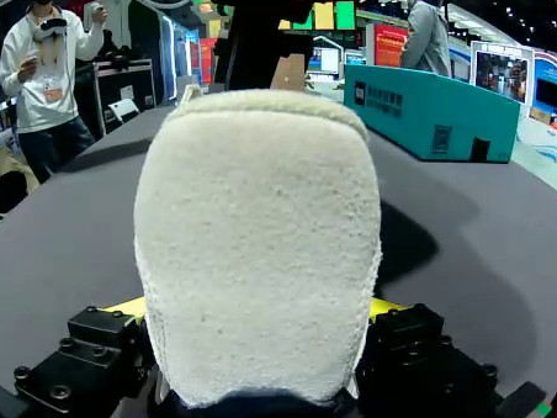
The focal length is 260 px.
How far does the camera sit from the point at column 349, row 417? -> It's 8.2cm away.
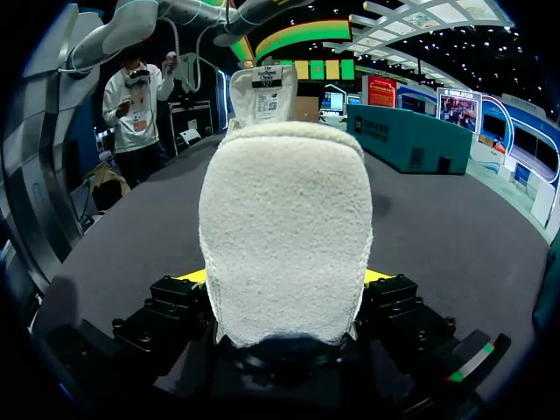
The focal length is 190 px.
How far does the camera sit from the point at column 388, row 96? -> It's 539.0cm away.
